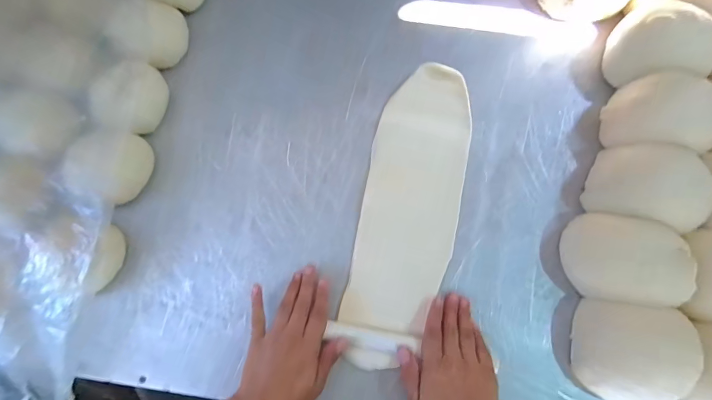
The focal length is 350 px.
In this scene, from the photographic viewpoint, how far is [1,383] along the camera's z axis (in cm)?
36.3

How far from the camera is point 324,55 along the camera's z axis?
49.7cm

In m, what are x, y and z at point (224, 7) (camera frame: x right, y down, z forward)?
(-0.190, -0.278, 0.506)

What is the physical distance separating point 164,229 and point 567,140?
21.07 inches

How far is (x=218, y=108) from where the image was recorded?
47.3 centimetres

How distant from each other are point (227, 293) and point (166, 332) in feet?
0.275

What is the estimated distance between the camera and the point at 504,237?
0.437m

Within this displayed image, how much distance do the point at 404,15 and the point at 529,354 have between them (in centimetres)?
47.1

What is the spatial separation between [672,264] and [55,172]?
0.694 metres

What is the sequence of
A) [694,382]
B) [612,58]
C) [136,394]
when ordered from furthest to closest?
[136,394]
[612,58]
[694,382]

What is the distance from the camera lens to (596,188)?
0.438 metres

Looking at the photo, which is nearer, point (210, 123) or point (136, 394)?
point (210, 123)

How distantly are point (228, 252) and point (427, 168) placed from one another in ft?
0.907

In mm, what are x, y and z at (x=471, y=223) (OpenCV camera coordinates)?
(145, 29, 440)

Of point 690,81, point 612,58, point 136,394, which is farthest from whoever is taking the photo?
point 136,394

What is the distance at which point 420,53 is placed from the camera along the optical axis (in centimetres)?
48.2

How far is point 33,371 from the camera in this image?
371 mm

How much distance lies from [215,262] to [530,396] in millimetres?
401

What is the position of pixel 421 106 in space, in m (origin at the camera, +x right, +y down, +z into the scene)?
(0.087, -0.124, 0.466)

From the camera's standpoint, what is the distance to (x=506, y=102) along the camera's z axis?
46.9cm

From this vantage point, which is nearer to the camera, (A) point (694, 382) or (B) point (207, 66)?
(A) point (694, 382)

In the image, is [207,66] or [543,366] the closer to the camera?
[543,366]

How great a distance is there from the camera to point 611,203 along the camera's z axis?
0.427 meters
